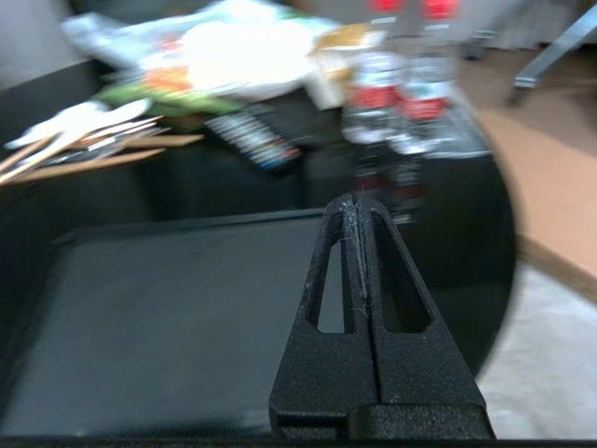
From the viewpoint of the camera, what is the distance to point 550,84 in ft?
5.674

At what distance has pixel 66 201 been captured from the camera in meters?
0.544

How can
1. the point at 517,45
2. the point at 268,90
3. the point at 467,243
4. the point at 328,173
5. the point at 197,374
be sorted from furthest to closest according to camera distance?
1. the point at 517,45
2. the point at 268,90
3. the point at 328,173
4. the point at 467,243
5. the point at 197,374

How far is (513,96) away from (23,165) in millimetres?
1716

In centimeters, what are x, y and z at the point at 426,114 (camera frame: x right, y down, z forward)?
(16.6, -14.1, 52.3)

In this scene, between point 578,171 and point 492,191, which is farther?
point 578,171

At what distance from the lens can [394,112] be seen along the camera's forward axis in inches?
21.78

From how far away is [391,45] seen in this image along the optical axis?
1.611 ft

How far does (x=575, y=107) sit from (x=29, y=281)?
74.77 inches

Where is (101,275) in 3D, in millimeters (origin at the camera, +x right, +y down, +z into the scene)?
(-214, 57, 454)

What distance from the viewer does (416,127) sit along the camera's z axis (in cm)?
54.1

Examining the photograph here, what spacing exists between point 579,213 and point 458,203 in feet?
2.427

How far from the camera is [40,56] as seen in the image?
3.194 ft

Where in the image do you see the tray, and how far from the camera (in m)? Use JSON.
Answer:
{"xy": [170, 311], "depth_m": 0.417}

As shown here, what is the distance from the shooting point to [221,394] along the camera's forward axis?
351 mm

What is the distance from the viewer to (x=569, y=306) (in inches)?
35.34

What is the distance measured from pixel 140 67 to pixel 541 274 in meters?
0.973

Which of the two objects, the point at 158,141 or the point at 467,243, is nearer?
the point at 467,243
